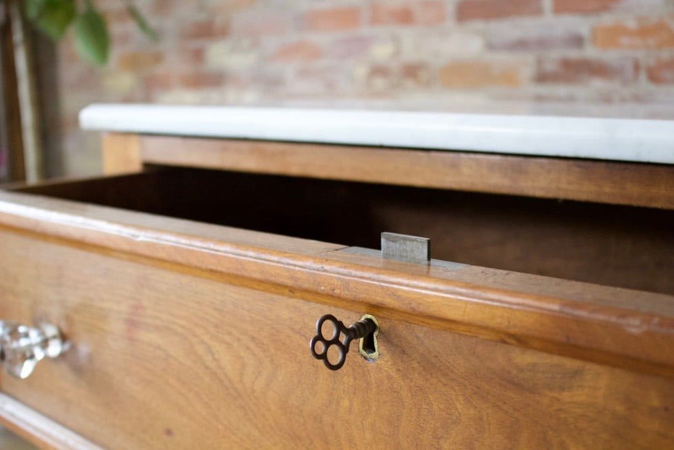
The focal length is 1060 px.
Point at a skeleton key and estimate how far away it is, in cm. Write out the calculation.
Location: (335, 339)
Endpoints: (311, 354), (371, 319)
Size in pixels = sqrt((371 - 311)^2 + (354 - 319)^2) = 69 px
Real size: about 3.8 cm
Depth = focal length * real size / size in pixels = 1060 * 3.8 / 69 = 58.4 cm
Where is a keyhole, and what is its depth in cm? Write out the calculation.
Location: (369, 342)
Endpoints: (369, 361), (370, 315)
Size in pixels = sqrt((370 - 369)^2 + (361 - 315)^2) = 46 px
Real size: about 2.6 cm
Depth = focal length * real size / size in pixels = 1060 * 2.6 / 46 = 59.9 cm
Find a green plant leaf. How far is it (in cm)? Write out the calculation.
Location: (92, 37)
Endpoints: (87, 8), (97, 65)
Size in pixels = sqrt((97 - 87)^2 + (65 - 8)^2) = 58 px
Real size: about 9.3 cm
Depth = focal length * real size / size in pixels = 1060 * 9.3 / 58 = 170.0 cm
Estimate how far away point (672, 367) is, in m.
0.509
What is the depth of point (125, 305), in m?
0.705
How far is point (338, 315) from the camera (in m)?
0.601
